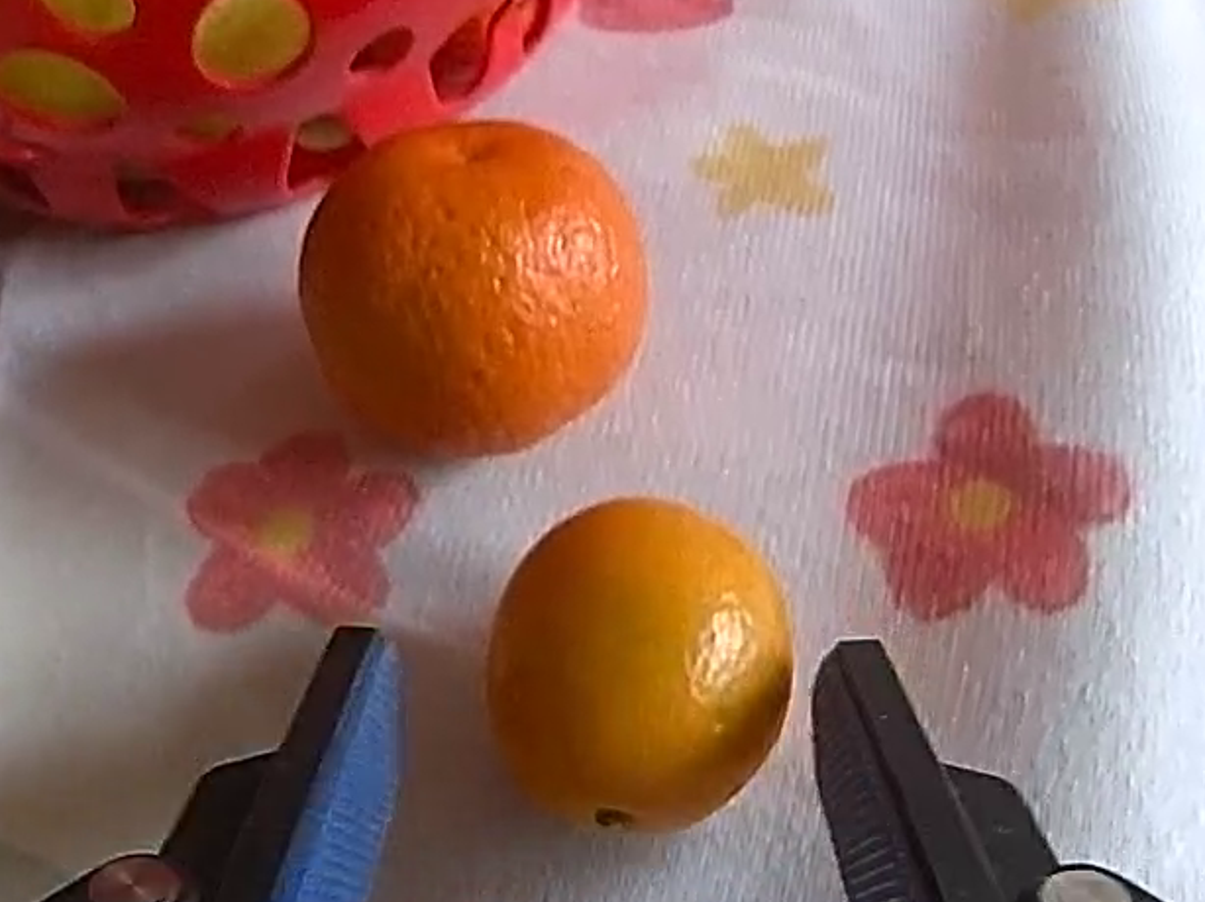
I'm about to grab the orange at (477, 265). How wide is it (centimeters)? A rough figure will do.
4 centimeters
How far off is the orange at (477, 265) from whoever took this picture (centimeters)? A rough figure will do.
14 centimeters
